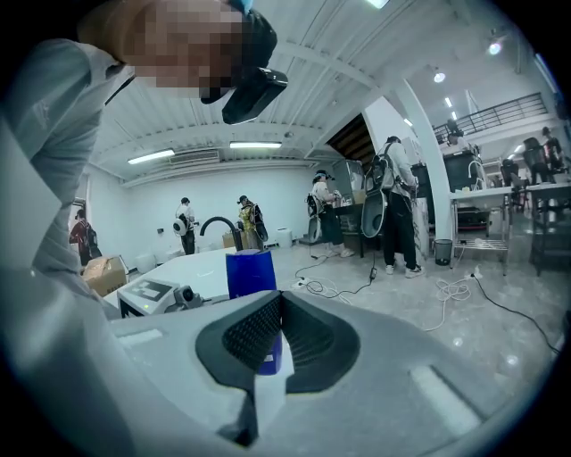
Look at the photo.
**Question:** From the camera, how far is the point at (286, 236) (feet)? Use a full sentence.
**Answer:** From the look of it, the point at (286, 236) is 12 feet from the camera.

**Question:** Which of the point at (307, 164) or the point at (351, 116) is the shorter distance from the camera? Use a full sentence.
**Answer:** Between the point at (351, 116) and the point at (307, 164), the nearer to the camera turns out to be the point at (351, 116).

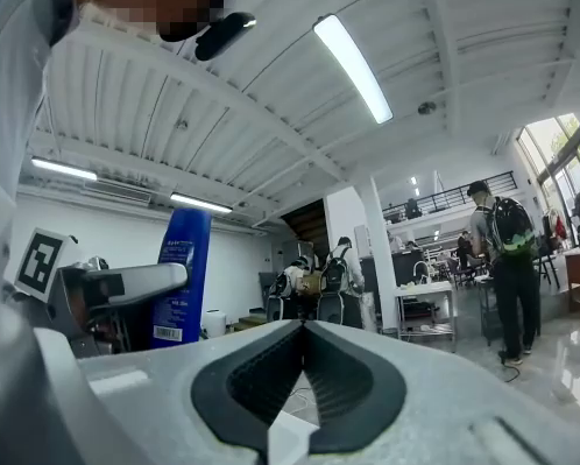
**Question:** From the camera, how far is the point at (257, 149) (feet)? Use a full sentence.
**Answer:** From the look of it, the point at (257, 149) is 8 feet from the camera.

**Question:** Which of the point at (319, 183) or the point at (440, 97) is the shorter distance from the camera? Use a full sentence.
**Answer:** Between the point at (440, 97) and the point at (319, 183), the nearer to the camera turns out to be the point at (440, 97).

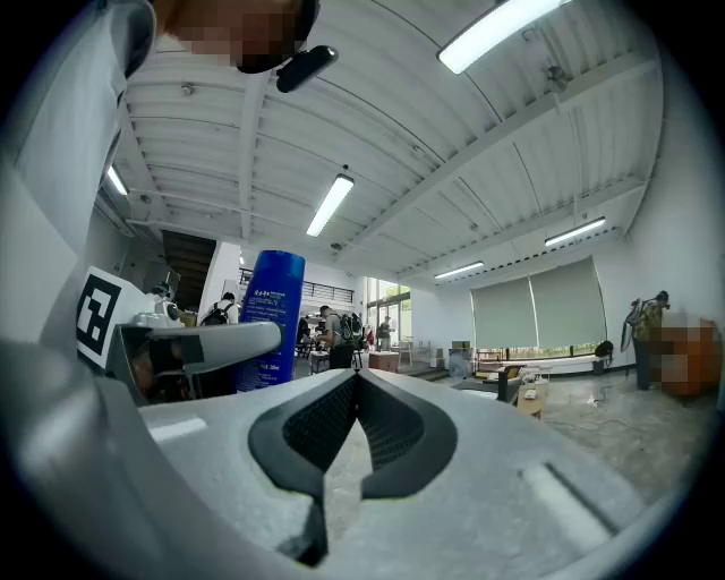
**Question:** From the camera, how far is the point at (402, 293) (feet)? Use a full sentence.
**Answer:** From the look of it, the point at (402, 293) is 18 feet from the camera.

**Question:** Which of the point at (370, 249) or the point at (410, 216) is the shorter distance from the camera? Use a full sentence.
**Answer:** Between the point at (410, 216) and the point at (370, 249), the nearer to the camera turns out to be the point at (410, 216).

